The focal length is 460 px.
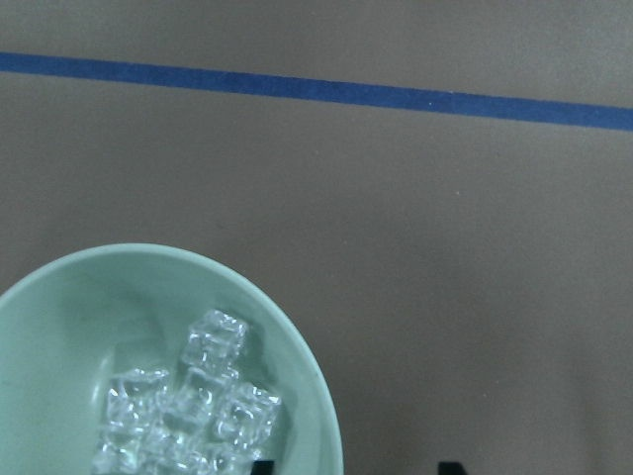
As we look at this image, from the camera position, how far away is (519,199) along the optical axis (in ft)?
0.618

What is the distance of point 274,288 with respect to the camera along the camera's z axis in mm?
195

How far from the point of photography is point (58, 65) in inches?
8.63

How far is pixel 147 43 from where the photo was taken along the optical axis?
0.707 feet

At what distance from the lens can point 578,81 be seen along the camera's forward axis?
192 mm

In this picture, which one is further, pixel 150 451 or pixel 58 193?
pixel 58 193

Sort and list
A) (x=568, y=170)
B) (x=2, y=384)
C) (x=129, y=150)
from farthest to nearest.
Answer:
(x=129, y=150)
(x=568, y=170)
(x=2, y=384)

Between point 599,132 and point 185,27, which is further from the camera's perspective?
point 185,27

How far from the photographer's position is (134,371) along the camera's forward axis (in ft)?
0.612

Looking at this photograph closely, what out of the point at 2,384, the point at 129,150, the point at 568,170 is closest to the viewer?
the point at 2,384

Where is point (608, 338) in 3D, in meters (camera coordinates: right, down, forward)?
(0.114, 0.040, 0.178)

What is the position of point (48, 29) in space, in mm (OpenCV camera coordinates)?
(-131, -101, 222)

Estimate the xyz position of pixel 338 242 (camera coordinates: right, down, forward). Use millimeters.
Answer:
(9, 3, 194)

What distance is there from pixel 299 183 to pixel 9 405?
0.455 feet

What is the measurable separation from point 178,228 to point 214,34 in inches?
3.61

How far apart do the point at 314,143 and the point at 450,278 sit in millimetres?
82

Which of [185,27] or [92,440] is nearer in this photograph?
[92,440]

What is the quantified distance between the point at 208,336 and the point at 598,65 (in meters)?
0.197

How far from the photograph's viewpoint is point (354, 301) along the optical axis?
190mm

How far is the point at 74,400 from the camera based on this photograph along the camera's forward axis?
0.182 meters

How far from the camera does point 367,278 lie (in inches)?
7.52

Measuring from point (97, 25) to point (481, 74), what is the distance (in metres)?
0.181

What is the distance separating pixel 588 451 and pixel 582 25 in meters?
0.174
